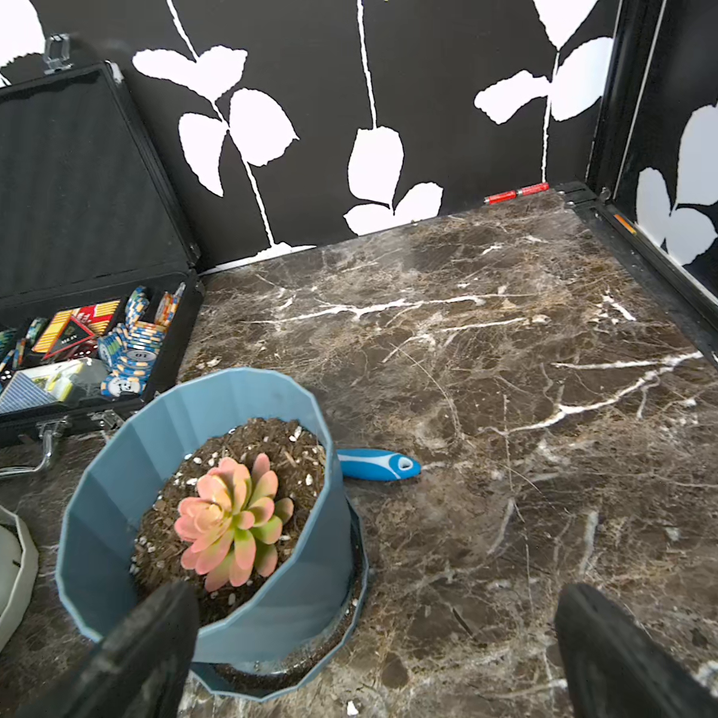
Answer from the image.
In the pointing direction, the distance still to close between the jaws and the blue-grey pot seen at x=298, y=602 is 2.3 inches.
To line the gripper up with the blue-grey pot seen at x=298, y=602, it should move 1.3 inches left and 3.3 inches down.
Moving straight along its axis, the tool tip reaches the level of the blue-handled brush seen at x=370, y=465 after 7.4 inches.
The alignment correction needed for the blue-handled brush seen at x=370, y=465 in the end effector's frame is 0.1 inches left and 4.5 inches down.
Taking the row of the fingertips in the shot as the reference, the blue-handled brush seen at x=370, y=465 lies above it.
